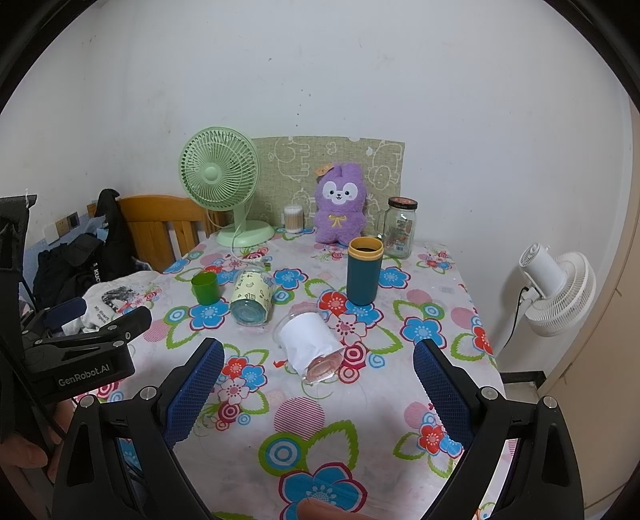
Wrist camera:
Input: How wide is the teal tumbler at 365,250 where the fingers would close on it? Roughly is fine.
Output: 6 cm
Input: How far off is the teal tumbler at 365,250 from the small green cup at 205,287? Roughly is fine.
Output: It comes to 29 cm.
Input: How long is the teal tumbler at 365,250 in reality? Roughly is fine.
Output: Somewhere around 12 cm.
